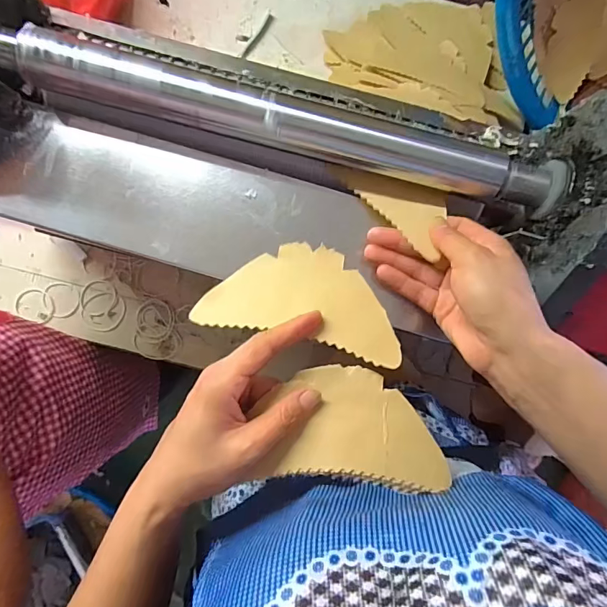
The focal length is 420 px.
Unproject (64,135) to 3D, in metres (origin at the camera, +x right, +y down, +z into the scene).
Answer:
(-0.199, -0.140, 0.352)

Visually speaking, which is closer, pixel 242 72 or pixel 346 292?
pixel 346 292

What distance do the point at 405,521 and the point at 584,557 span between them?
115 mm

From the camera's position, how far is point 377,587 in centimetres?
20.0

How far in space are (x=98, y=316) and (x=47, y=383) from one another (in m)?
0.117

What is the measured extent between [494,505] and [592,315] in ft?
0.670

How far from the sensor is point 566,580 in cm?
17.2

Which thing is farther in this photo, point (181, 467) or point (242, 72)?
point (242, 72)

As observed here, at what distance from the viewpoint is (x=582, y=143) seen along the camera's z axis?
0.329 meters

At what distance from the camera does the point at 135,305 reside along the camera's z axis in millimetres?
546

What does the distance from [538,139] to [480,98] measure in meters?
0.117

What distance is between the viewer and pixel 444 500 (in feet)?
0.973

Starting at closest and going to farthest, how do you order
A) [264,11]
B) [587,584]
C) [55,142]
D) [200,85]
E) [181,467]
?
[587,584] < [181,467] < [200,85] < [55,142] < [264,11]

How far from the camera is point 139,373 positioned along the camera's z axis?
626 mm

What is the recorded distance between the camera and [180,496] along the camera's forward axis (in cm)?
26.5

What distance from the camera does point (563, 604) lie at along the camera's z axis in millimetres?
163

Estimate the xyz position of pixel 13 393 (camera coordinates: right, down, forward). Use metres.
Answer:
(-0.280, 0.086, 0.408)

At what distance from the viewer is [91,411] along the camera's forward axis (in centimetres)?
51.3

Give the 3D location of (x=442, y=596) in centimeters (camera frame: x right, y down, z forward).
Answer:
(6.0, 12.5, 18.1)

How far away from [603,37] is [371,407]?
47.6 centimetres

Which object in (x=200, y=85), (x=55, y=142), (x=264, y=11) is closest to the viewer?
(x=200, y=85)

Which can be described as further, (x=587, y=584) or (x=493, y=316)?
(x=493, y=316)

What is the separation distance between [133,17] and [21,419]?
494mm
